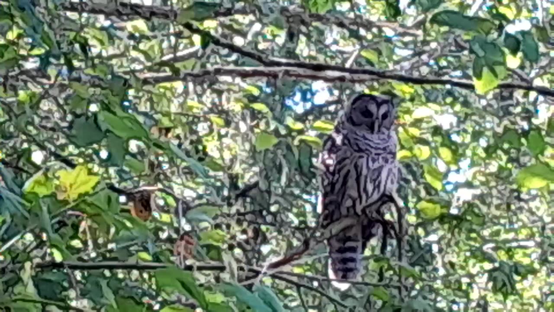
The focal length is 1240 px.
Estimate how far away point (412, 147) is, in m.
3.05
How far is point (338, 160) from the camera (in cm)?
335.5
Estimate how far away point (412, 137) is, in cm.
307.8
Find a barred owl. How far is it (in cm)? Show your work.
Location: (356, 179)
Edge pixels: (341, 278), (371, 95)
Size in the image = √((371 - 341)² + (278 - 95)²) = 185 px
Physical size ≈ 49.8 cm
Distance = focal length × physical size / size in the image = 1240 × 49.8 / 185 = 333.8 cm
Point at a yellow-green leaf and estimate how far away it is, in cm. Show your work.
Location: (75, 183)
Edge pixels: (57, 190), (97, 176)
Size in the image = √((97 - 57)² + (190 - 176)²) = 42 px
Physical size ≈ 7.7 cm
Distance = focal length × physical size / size in the image = 1240 × 7.7 / 42 = 227.3 cm
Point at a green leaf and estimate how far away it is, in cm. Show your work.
Location: (462, 21)
Edge pixels: (431, 17), (494, 27)
Size in the image = √((494 - 431)² + (27 - 17)²) = 64 px
Physical size ≈ 11.5 cm
Distance = focal length × physical size / size in the image = 1240 × 11.5 / 64 = 222.8 cm
